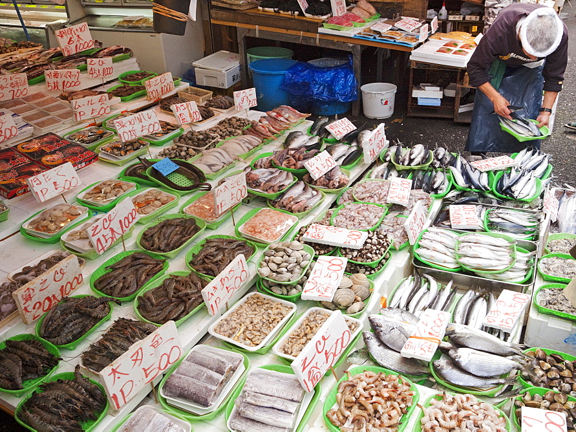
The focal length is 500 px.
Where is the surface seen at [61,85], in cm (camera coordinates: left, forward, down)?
(268, 598, -155)

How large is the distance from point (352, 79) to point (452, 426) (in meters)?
6.09

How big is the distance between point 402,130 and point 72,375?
6.10m

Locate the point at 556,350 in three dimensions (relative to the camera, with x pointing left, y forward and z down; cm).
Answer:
(-170, 314, 86)

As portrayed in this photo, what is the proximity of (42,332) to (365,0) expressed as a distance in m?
7.19

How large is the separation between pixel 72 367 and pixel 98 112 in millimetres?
3468

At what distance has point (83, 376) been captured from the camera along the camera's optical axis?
2793mm

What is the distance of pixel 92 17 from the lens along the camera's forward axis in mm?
8164

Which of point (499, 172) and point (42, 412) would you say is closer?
point (42, 412)

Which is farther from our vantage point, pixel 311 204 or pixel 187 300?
pixel 311 204

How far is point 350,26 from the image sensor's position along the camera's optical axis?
7.63 meters

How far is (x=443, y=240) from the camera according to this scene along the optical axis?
377cm

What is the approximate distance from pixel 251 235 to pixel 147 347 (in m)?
1.48

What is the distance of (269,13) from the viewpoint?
26.0 ft

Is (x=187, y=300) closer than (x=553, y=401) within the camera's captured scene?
No

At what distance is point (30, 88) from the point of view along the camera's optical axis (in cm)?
642

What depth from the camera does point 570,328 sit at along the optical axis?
3124 mm

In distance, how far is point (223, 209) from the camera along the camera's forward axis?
3.89 meters

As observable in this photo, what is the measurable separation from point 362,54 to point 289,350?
726cm

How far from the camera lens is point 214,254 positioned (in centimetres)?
357

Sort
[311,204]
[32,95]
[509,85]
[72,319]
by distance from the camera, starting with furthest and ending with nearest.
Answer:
[32,95] → [509,85] → [311,204] → [72,319]

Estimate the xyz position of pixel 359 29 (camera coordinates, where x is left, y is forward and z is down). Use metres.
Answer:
(-1.10, 7.63, -2.86)

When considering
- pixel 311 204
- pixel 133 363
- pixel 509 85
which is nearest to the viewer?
pixel 133 363
